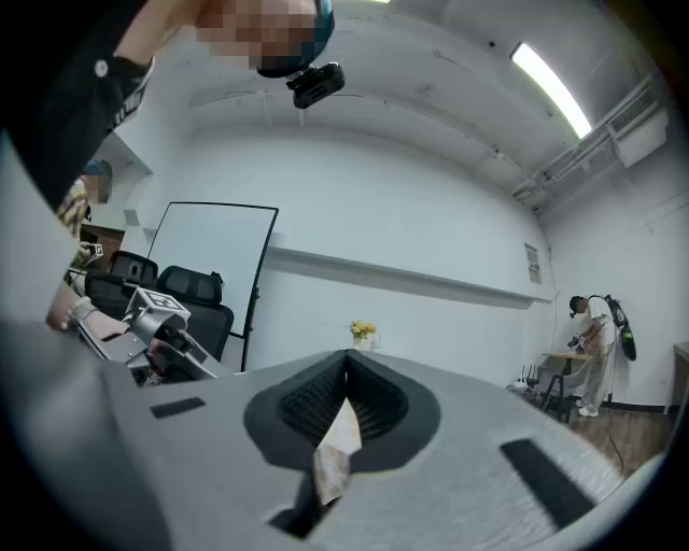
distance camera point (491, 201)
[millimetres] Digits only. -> 1549
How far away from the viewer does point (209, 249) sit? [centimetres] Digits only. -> 97.8
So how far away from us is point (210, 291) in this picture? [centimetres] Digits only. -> 76.0
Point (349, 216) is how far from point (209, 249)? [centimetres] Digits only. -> 110.9
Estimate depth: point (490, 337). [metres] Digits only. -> 1.317
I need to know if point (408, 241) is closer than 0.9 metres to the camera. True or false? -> False.
